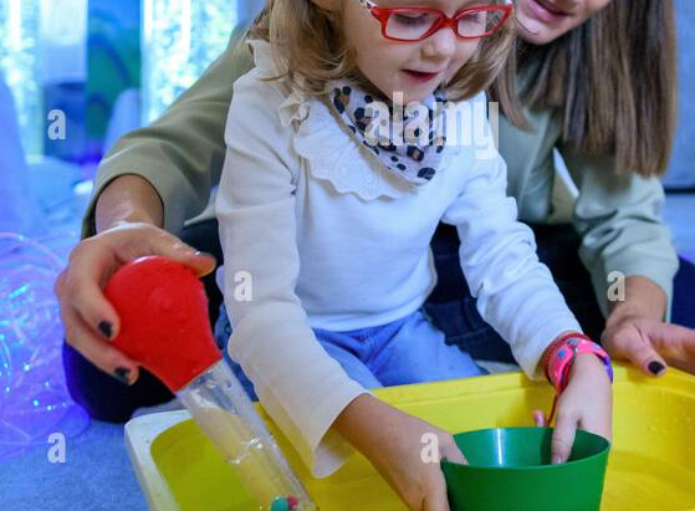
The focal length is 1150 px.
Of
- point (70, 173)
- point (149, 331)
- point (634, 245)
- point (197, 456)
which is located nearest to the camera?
point (149, 331)

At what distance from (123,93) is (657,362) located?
2.56 meters

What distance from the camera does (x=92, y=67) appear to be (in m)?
3.32

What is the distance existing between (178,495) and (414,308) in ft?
1.10

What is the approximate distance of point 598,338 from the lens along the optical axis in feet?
4.27

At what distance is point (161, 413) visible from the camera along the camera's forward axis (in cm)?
90

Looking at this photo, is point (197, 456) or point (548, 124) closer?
point (197, 456)

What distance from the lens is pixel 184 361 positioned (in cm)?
76

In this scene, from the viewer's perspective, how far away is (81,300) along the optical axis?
2.53ft

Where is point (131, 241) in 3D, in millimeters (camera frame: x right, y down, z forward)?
(-152, -10, 828)

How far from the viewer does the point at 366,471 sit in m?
0.97

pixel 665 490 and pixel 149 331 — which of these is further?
pixel 665 490

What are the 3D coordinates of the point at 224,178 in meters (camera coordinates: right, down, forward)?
(-0.10, -0.06, 0.94)

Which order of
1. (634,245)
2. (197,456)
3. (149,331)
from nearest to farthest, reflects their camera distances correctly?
1. (149,331)
2. (197,456)
3. (634,245)

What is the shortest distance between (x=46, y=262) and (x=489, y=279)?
2.82ft

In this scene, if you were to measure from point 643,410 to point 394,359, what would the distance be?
0.24 meters

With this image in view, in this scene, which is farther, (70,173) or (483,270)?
(70,173)

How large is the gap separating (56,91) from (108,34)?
8.6 inches

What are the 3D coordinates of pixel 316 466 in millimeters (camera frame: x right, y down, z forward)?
(-21, 146, 816)

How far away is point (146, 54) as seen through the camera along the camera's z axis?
10.7ft

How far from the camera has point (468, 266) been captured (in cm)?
104

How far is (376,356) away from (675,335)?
0.28 meters

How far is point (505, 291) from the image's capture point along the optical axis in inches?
39.5
